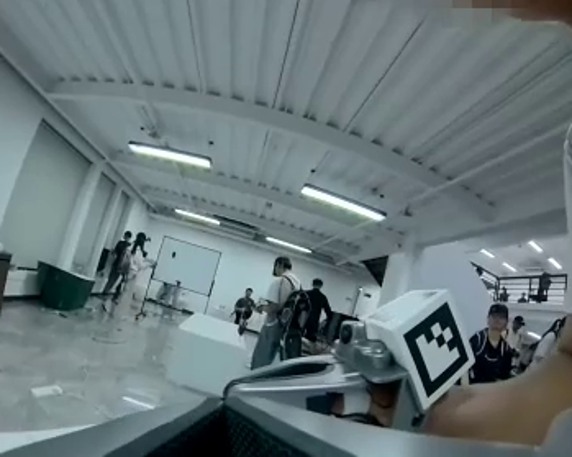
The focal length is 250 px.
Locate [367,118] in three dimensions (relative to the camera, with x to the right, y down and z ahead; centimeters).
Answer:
(78.8, -103.4, 235.5)

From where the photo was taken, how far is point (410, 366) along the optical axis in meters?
0.149

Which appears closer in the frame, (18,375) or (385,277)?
(18,375)

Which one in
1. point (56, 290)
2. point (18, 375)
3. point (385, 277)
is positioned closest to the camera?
point (18, 375)

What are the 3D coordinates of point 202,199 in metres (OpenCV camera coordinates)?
(-1.513, -0.582, 4.432)

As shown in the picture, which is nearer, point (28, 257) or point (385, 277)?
point (28, 257)

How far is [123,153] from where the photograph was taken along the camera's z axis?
3.750 meters

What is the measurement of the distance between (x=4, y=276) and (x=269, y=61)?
3.438m

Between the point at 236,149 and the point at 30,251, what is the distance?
3450 millimetres

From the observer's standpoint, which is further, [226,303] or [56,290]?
[226,303]

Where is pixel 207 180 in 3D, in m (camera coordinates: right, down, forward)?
(-1.285, -0.832, 4.046)

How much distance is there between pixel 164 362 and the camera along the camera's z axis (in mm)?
2438

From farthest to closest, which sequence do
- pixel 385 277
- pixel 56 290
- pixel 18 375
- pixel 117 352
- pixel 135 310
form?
pixel 385 277 > pixel 135 310 > pixel 56 290 > pixel 117 352 > pixel 18 375

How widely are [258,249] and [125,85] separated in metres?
3.329

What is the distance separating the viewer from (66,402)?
972mm

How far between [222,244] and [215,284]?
0.750 meters

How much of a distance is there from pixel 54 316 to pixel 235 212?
3.468 meters

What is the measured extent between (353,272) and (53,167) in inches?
221.68

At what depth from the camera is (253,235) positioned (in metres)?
4.603

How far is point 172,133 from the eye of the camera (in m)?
3.191

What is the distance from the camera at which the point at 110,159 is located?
3652 mm

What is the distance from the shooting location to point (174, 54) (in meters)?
1.927

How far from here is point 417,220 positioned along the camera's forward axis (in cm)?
397.5
